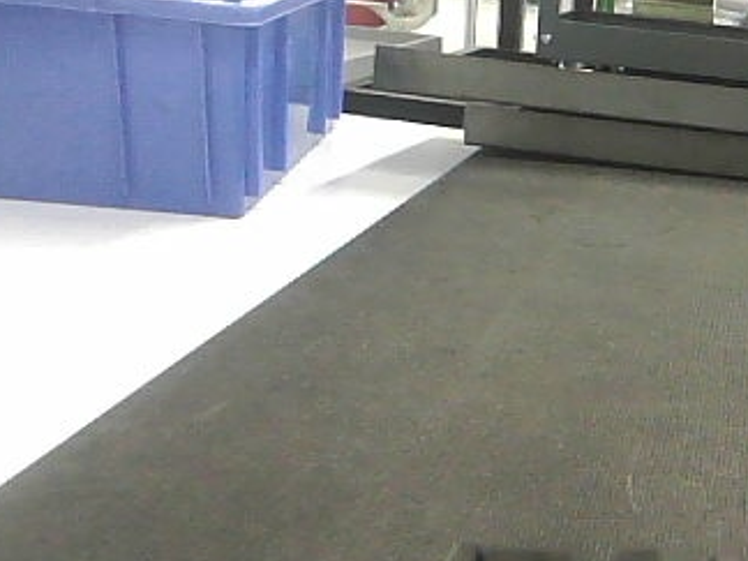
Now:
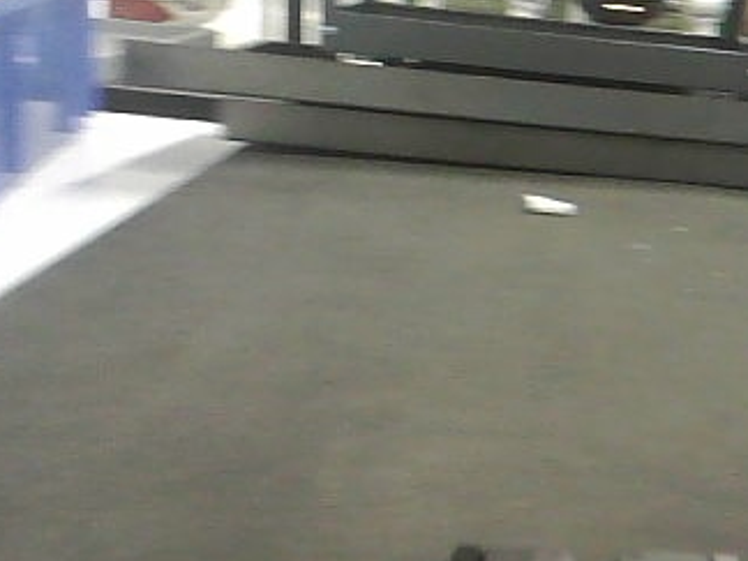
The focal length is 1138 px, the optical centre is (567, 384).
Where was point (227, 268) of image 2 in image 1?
[491, 271]
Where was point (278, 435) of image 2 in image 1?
[571, 438]
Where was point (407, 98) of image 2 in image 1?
[647, 107]
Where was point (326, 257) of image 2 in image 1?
[582, 263]
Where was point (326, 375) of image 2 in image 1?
[605, 380]
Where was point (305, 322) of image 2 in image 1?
[574, 326]
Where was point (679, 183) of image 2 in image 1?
out of view
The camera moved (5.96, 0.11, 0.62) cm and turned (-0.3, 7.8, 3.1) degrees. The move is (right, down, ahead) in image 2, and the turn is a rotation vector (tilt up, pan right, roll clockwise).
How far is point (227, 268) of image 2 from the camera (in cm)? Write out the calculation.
Match in image 1: (491, 271)
Lens distortion: small
Corrected for the turn = (491, 271) rotated by (0.3, -7.8, -3.1) degrees = (327, 271)
Shift in x = 327 - 227 = 100 px
Pixels from centre = 327 - 567 = -240 px
Depth = (focal length × move right - pixels from centre × move ahead) / shift = (1138 × 5.96 - (-240) × 0.62) / 100 = (6782.48 - (-148.8)) / 100 = 6931.28 / 100 = 69.3 cm
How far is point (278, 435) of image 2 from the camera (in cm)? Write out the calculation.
Match in image 1: (571, 438)
Lens distortion: small
Corrected for the turn = (571, 438) rotated by (0.3, -7.8, -3.1) degrees = (418, 436)
Shift in x = 418 - 278 = 140 px
Pixels from centre = 418 - 567 = -149 px
Depth = (focal length × move right - pixels from centre × move ahead) / shift = (1138 × 5.96 - (-149) × 0.62) / 140 = (6782.48 - (-92.38)) / 140 = 6874.86 / 140 = 49.1 cm
